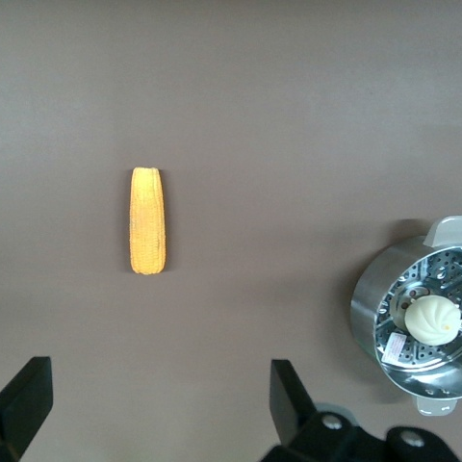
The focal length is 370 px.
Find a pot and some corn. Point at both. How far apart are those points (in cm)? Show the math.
Pot: pixel (444, 267), depth ≈ 58.8 cm
Corn: pixel (146, 218), depth ≈ 51.9 cm
Gap across the image ≈ 47.1 cm
Depth gap = 58.8 - 51.9 = 6.9 cm
Straight-line distance = sqrt(gap across the image^2 + depth gap^2) = sqrt(47.1^2 + 6.9^2) = 47.6 cm
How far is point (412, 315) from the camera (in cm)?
58.0
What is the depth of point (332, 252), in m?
0.58
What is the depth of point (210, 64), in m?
0.53
